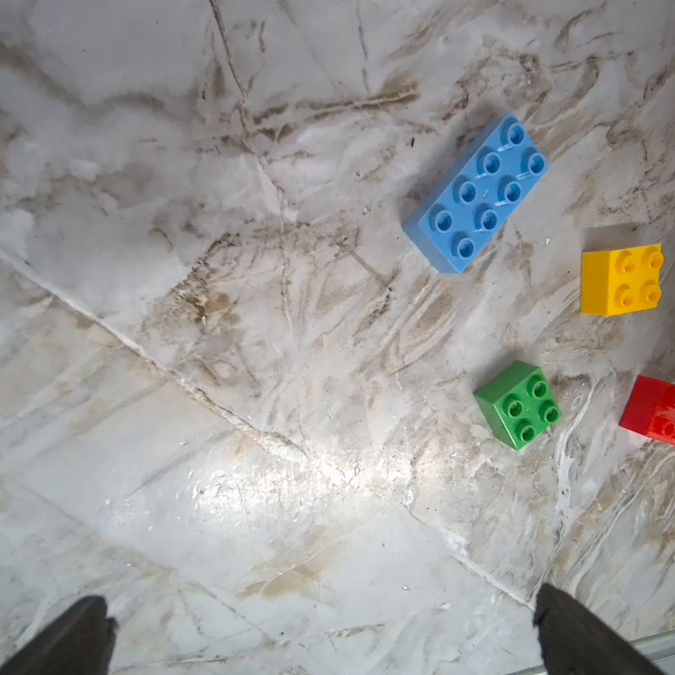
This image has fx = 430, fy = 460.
up-down alignment to the yellow brick at (622, 271), tool frame:
0.03m up
fingertip plane to the yellow brick at (622, 271):
0.15m
L/R of the green brick at (516, 399) w.r.t. gripper:
right
the green brick at (516, 399) ahead of fingertips along the tool axis:
0.13m
